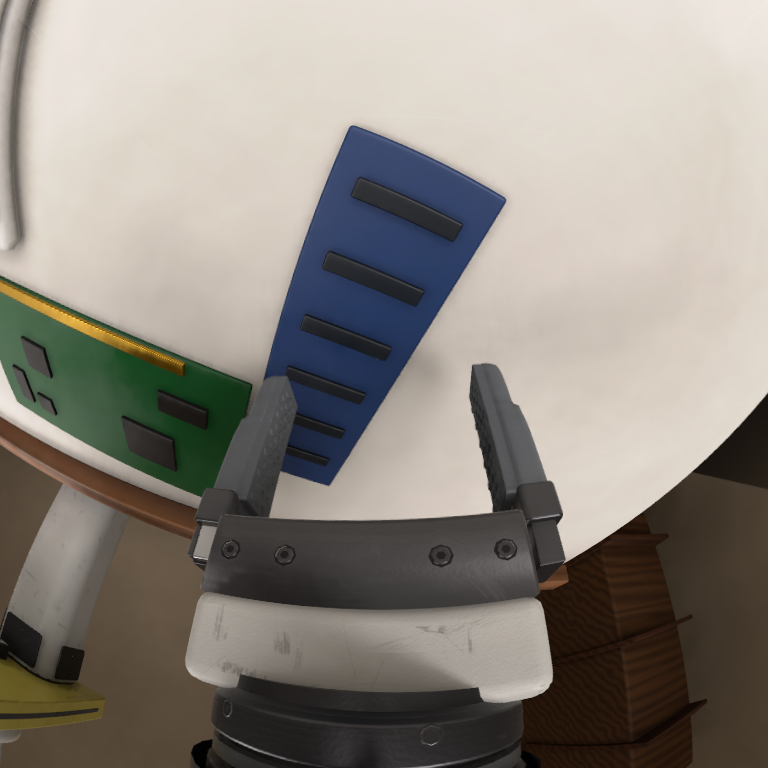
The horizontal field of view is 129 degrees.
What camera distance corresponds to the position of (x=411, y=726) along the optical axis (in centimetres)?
2.9

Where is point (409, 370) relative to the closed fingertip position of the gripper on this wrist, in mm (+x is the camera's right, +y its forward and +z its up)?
(14, 29, 7)

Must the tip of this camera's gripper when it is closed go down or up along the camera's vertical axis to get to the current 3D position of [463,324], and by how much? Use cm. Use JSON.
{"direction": "up", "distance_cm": 2.6}

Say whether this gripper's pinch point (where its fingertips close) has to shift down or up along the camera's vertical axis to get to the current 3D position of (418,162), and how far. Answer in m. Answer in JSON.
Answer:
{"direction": "up", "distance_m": 0.074}

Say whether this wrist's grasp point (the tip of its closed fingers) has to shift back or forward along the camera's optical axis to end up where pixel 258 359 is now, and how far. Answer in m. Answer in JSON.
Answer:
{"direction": "forward", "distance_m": 0.029}

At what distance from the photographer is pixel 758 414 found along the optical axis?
0.946 ft

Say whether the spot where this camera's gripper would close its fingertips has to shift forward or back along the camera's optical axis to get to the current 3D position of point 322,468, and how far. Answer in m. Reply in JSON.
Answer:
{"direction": "forward", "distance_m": 0.080}

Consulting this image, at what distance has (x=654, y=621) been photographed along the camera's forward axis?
79.0 cm

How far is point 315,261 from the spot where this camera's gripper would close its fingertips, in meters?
0.05

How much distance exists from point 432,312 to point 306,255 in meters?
0.06

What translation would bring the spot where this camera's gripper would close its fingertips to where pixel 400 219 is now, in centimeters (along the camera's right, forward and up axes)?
(0.7, -2.0, 5.9)

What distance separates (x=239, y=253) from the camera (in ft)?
0.40

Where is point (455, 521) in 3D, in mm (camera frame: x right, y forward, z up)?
(15, 65, -28)

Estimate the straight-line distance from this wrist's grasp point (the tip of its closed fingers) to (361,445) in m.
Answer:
0.08

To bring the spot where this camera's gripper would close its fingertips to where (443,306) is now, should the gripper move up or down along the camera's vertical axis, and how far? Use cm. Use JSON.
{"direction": "up", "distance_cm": 3.3}

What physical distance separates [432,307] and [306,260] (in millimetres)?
53

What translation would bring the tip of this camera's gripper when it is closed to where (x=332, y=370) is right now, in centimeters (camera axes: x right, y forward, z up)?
(-2.2, 2.7, 0.7)

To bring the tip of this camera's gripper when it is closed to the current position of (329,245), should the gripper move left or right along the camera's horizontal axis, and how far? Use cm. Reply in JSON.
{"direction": "left", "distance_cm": 1.8}

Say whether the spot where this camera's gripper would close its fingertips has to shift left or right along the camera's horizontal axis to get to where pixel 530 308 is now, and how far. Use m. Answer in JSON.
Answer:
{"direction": "right", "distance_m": 0.064}

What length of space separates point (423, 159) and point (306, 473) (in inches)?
7.49
